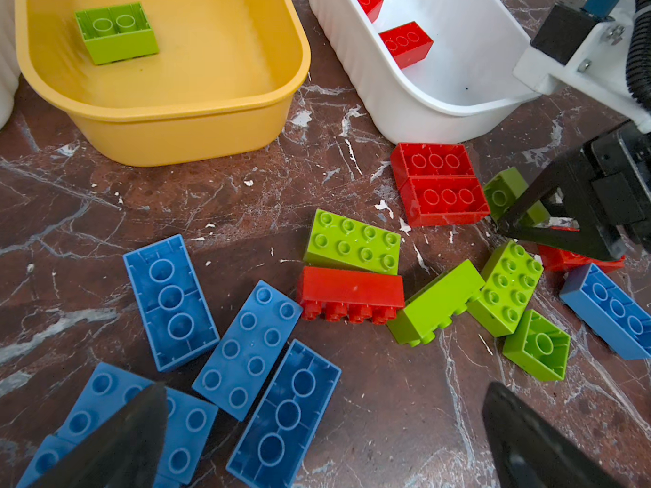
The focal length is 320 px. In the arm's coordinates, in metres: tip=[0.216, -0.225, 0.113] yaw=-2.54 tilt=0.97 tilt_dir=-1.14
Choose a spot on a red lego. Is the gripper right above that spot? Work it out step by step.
Red lego: at (361, 295)
Spot straight below the gripper: (282, 405)
Error right in the image ~ 0.043 m
Error up in the image ~ 0.054 m
Image right, in the arm's axes = (cos(yaw), sin(yaw)) = (cos(-2.54), sin(-2.54)) = (-0.824, -0.566)
Image up, in the arm's axes = (-sin(yaw), cos(yaw)) = (0.566, -0.824)
Move = error right * image right + error up * image up = 0.043 * (-0.824, -0.566) + 0.054 * (0.566, -0.824) = (-0.005, -0.069) m
New position = tip + move = (0.216, -0.225) + (-0.005, -0.069) = (0.211, -0.294) m
Distance to move = sqrt((-0.005)**2 + (-0.069)**2) = 0.069 m
Lined up (within 0.02 m)? 0.069 >= 0.02, so no
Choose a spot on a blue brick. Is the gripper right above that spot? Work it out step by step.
Blue brick: at (274, 444)
Spot straight below the gripper: (282, 405)
Error right in the image ~ -0.004 m
Error up in the image ~ -0.016 m
Image right, in the arm's axes = (cos(yaw), sin(yaw)) = (cos(-2.54), sin(-2.54)) = (-0.824, -0.566)
Image up, in the arm's axes = (-sin(yaw), cos(yaw)) = (0.566, -0.824)
Move = error right * image right + error up * image up = -0.004 * (-0.824, -0.566) + (-0.016) * (0.566, -0.824) = (-0.006, 0.015) m
New position = tip + move = (0.216, -0.225) + (-0.006, 0.015) = (0.210, -0.210) m
Distance to move = sqrt((-0.006)**2 + 0.015**2) = 0.016 m
Lined up (within 0.02 m)? 0.016 < 0.02, so yes
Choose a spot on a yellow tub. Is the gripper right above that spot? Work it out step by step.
Yellow tub: at (186, 116)
Spot straight below the gripper: (282, 405)
Error right in the image ~ -0.069 m
Error up in the image ~ 0.138 m
Image right, in the arm's axes = (cos(yaw), sin(yaw)) = (cos(-2.54), sin(-2.54)) = (-0.824, -0.566)
Image up, in the arm's axes = (-sin(yaw), cos(yaw)) = (0.566, -0.824)
Move = error right * image right + error up * image up = -0.069 * (-0.824, -0.566) + 0.138 * (0.566, -0.824) = (0.135, -0.075) m
New position = tip + move = (0.216, -0.225) + (0.135, -0.075) = (0.351, -0.300) m
Distance to move = sqrt(0.135**2 + (-0.075)**2) = 0.154 m
Lined up (within 0.02 m)? 0.154 >= 0.02, so no
